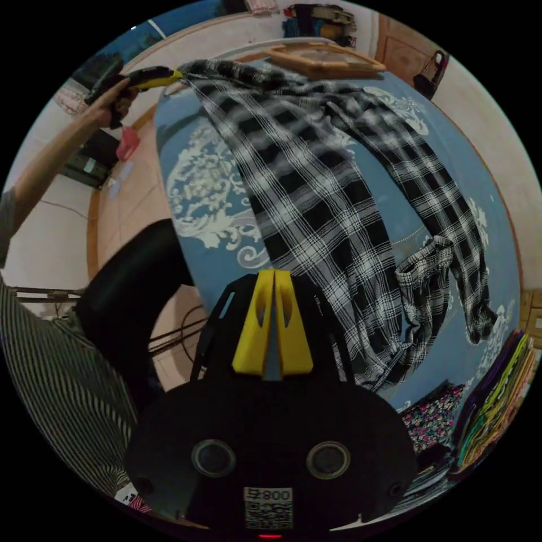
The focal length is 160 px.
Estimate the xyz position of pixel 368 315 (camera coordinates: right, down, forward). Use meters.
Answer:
(0.190, 0.078, 0.274)

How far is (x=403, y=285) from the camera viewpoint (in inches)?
10.30

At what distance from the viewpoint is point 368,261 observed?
282 mm

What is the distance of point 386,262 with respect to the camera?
0.278 metres

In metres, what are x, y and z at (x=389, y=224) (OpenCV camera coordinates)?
(0.285, -0.124, 0.310)

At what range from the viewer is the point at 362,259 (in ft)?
0.922

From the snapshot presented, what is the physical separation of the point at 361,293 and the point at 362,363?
14.7 cm

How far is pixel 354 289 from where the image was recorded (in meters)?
0.285

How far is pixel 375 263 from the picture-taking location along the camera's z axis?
0.280m

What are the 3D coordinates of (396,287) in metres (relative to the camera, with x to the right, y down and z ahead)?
(0.259, 0.023, 0.269)

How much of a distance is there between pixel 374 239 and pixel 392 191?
7.30 inches

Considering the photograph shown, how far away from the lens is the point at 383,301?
0.271m

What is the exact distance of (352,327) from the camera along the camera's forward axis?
0.277 m

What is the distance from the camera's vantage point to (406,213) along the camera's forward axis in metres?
0.303

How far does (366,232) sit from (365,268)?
0.074 metres
